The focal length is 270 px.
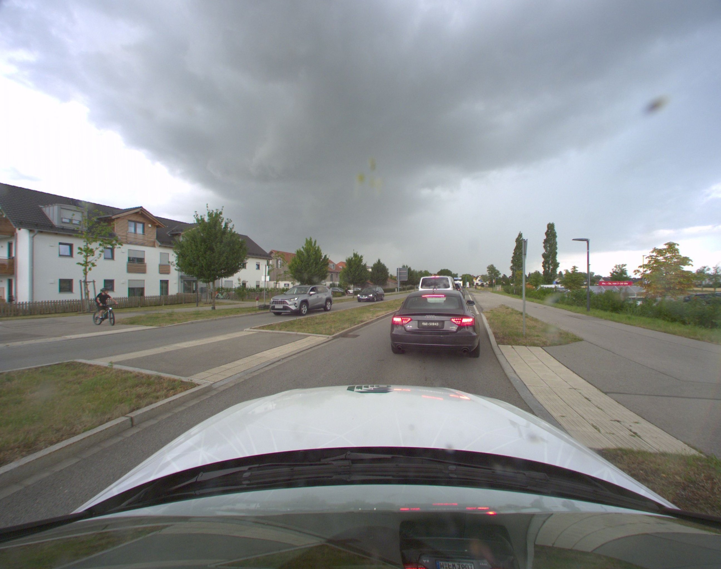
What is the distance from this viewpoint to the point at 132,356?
583 centimetres

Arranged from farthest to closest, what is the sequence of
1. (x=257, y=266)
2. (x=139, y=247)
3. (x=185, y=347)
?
1. (x=257, y=266)
2. (x=139, y=247)
3. (x=185, y=347)

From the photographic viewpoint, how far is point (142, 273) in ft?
88.4

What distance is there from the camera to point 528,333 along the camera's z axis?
756 centimetres

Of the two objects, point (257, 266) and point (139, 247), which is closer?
point (139, 247)

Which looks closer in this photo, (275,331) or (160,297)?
(275,331)

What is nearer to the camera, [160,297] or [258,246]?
[160,297]

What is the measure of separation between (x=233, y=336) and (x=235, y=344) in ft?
4.60

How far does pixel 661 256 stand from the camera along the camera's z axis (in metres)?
17.6

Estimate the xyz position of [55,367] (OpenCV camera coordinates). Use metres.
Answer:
(-5.61, 1.51, 4.87)

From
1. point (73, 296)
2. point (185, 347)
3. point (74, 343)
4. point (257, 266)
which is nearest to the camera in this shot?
point (185, 347)

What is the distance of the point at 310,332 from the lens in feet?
27.9

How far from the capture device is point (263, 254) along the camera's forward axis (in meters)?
43.1

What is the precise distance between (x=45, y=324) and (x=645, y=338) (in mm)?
22731

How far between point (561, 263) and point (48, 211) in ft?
285

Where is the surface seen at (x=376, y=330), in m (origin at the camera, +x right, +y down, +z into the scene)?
(0.36, 1.61, 9.20)

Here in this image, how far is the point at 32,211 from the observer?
2132cm

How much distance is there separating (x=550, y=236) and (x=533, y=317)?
228 feet

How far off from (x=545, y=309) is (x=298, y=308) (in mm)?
14751

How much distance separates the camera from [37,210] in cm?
2168

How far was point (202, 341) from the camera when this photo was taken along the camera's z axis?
7.55 meters

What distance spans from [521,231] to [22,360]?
82.3m

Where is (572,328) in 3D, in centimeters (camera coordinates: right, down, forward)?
(680, 147, 885)
